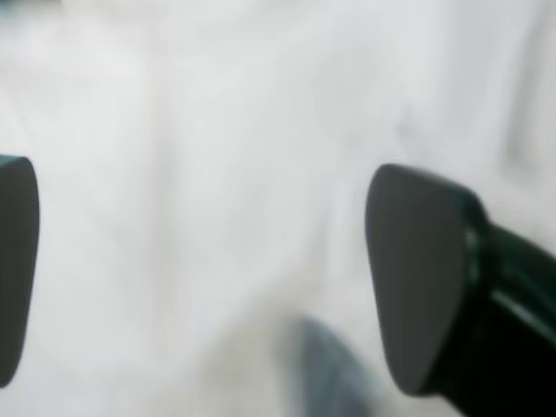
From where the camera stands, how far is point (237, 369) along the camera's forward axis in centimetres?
23.2

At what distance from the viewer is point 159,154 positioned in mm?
294

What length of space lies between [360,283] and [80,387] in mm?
160

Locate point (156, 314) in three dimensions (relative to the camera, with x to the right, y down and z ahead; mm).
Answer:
(-62, 53, 261)

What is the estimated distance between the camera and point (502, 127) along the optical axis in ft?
0.709

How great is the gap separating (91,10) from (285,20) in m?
0.165

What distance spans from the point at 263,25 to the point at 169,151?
82 mm

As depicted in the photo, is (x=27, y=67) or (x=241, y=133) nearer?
(x=241, y=133)

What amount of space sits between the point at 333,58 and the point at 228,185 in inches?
3.02

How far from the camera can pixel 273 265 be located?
0.790 feet

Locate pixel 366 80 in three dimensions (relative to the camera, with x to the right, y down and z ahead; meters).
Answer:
(0.037, -0.056, 0.249)

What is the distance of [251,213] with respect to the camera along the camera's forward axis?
0.835 ft

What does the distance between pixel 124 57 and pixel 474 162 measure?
22.1 cm

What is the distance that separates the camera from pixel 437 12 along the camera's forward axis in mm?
244

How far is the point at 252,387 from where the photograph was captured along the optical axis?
227 millimetres

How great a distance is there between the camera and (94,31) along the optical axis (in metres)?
0.357

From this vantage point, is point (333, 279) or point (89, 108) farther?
point (89, 108)

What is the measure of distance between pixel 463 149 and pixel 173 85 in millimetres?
164

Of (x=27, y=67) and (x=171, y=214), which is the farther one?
(x=27, y=67)

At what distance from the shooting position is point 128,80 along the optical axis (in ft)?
1.070

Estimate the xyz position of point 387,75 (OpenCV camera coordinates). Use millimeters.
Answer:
(46, -57, 246)
